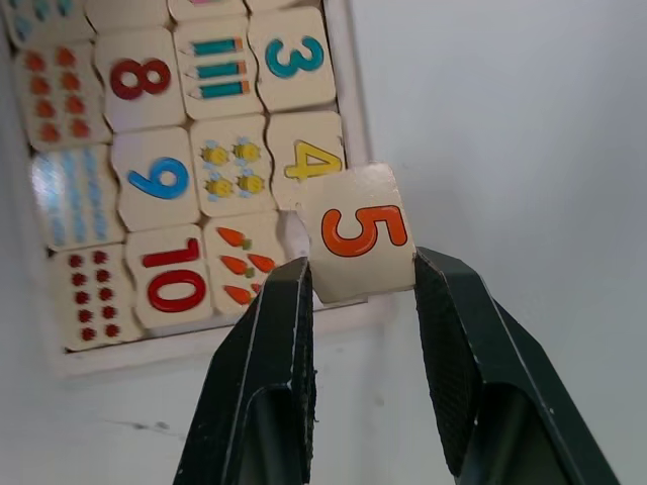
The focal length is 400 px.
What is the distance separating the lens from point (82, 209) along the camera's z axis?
14.0cm

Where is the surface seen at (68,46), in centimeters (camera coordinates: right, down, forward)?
(-8.9, -6.8, 13.7)

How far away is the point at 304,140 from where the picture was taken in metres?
0.145

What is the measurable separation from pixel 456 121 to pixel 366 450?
134 millimetres

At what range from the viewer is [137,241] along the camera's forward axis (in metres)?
0.142

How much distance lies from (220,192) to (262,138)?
2.5 cm

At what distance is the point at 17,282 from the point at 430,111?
0.166m

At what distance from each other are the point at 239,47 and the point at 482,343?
5.07 inches

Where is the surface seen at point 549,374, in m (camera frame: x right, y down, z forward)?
(0.036, 0.022, 0.061)

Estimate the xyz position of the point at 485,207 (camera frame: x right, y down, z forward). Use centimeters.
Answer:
(6.5, -1.2, 15.3)

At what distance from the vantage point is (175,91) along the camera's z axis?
0.140 metres

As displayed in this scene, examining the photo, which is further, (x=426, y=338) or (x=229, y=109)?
(x=229, y=109)

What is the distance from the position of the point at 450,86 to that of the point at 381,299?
0.087m

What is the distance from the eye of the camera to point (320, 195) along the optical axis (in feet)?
0.341

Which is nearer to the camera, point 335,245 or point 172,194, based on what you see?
point 335,245

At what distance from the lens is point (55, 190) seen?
5.46 inches

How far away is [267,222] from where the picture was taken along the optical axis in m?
0.145

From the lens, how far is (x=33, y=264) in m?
0.141

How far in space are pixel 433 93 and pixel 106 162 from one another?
0.124 meters

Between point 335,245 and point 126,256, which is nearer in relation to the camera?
point 335,245

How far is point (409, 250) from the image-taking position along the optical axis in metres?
0.100
